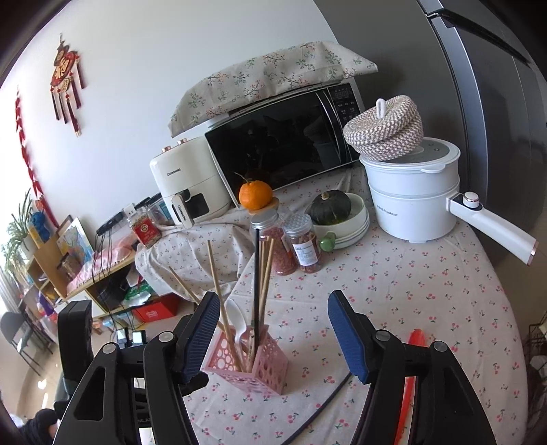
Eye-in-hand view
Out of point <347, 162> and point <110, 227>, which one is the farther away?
point <110, 227>

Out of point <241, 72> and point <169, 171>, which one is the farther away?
point <169, 171>

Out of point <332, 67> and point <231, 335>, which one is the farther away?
point <332, 67>

